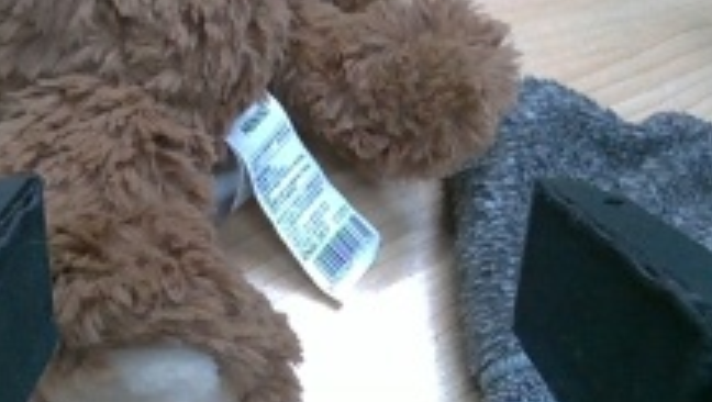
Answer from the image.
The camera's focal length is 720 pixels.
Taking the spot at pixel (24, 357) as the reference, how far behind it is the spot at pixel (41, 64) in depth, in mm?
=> 94 mm.
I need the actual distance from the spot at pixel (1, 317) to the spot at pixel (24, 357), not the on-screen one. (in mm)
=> 9 mm.
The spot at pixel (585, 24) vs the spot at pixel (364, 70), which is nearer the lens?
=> The spot at pixel (364, 70).
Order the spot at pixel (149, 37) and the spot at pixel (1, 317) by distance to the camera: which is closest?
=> The spot at pixel (1, 317).
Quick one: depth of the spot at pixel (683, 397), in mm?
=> 79 mm.
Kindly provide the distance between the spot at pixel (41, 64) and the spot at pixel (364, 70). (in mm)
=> 110 mm.
